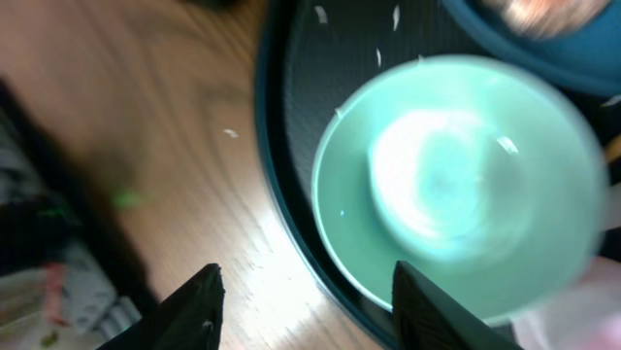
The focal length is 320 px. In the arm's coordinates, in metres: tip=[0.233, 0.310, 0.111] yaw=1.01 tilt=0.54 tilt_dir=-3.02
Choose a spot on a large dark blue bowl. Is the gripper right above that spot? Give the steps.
Large dark blue bowl: at (574, 58)
Where the gripper would land: (369, 226)
Error right in the image ≈ 0.105 m
Error up in the image ≈ 0.093 m
Image right, in the arm's axes = (cos(yaw), sin(yaw)) = (cos(1.01), sin(1.01)) = (0.532, 0.847)
Image up, in the arm's axes = (-sin(yaw), cos(yaw)) = (-0.847, 0.532)
Move = error right × image right + error up × image up = 0.105 × (0.532, 0.847) + 0.093 × (-0.847, 0.532) = (-0.023, 0.138) m
New position = tip + move = (0.233, 0.310) + (-0.023, 0.138) = (0.210, 0.448) m
Length of the move = √((-0.023)² + 0.138²) = 0.140 m
Lined up (within 0.02 m)? 0.140 ≥ 0.02, so no
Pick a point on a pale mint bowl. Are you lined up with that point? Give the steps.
Pale mint bowl: at (460, 179)
Where the gripper would land: (369, 226)
Error right in the image ≈ 0.052 m
Error up in the image ≈ 0.030 m
Image right, in the arm's axes = (cos(yaw), sin(yaw)) = (cos(1.01), sin(1.01)) = (0.532, 0.847)
Image up, in the arm's axes = (-sin(yaw), cos(yaw)) = (-0.847, 0.532)
Move = error right × image right + error up × image up = 0.052 × (0.532, 0.847) + 0.030 × (-0.847, 0.532) = (0.002, 0.060) m
New position = tip + move = (0.233, 0.310) + (0.002, 0.060) = (0.235, 0.370) m
Length of the move = √(0.002² + 0.060²) = 0.060 m
Lined up (within 0.02 m)? 0.060 ≥ 0.02, so no
